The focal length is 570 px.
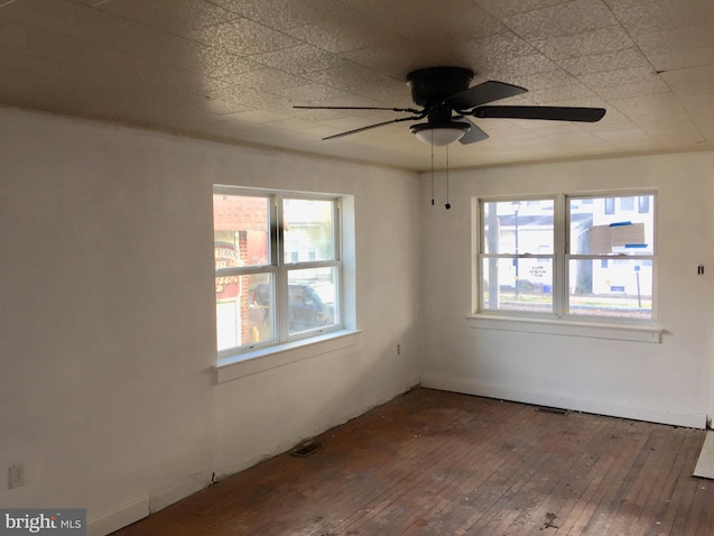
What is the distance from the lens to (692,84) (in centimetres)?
258

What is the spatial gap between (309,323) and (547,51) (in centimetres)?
325

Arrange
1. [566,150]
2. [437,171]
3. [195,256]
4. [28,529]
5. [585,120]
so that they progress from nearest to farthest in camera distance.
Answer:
[585,120], [28,529], [195,256], [566,150], [437,171]

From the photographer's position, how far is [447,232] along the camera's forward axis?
5.94 meters

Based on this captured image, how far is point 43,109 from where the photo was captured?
2869 millimetres

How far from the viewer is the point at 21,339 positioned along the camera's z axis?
2840 mm

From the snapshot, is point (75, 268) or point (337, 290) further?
point (337, 290)

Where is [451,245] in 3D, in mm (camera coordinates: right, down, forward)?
(975, -238, 5913)

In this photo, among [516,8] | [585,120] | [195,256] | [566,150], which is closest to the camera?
[516,8]

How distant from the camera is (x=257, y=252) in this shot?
4356 millimetres

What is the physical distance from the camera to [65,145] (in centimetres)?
300

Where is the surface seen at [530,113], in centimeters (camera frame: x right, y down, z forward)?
(68, -61, 225)

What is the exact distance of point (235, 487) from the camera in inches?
149

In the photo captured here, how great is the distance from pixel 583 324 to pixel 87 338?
13.5ft

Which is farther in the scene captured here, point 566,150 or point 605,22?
point 566,150

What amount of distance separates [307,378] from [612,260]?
2935mm

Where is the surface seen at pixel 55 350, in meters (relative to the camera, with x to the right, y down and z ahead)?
(-1.57, 0.43, 2.98)

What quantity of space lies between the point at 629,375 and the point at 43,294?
181 inches

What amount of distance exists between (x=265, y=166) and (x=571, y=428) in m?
3.30

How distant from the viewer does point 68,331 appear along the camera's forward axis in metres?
3.03

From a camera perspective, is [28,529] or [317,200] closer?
[28,529]

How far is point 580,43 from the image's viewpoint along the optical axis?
79.2 inches

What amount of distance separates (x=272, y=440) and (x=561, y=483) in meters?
2.05
